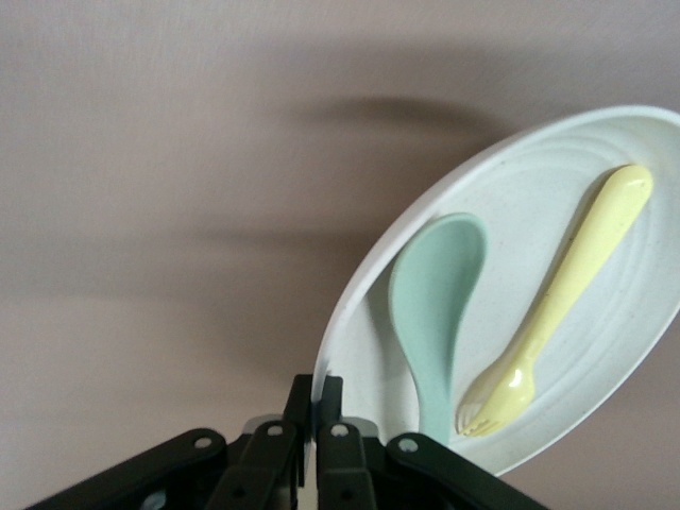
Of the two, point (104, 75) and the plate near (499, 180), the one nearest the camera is the plate near (499, 180).
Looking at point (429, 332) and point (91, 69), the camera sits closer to point (429, 332).
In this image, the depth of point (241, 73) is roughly 193 mm.
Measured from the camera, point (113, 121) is 201 mm away.
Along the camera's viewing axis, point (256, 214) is 227 mm out.
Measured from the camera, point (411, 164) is 217 mm away.
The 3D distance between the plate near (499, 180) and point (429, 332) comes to 58 mm.
